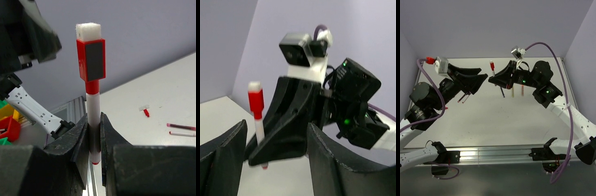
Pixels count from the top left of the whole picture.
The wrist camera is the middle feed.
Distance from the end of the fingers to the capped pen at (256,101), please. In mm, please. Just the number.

47

